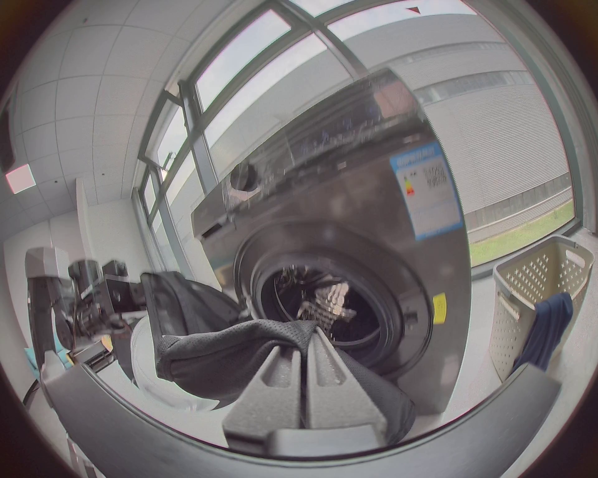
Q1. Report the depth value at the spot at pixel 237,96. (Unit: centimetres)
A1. 111 centimetres

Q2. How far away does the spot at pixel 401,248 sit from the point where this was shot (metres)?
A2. 0.20 metres

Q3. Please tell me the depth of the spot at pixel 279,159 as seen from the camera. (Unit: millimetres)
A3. 236 millimetres

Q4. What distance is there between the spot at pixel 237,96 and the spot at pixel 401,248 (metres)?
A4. 1.72 metres

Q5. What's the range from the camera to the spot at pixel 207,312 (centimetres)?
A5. 35 centimetres

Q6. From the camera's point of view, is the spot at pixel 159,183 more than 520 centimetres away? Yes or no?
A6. no

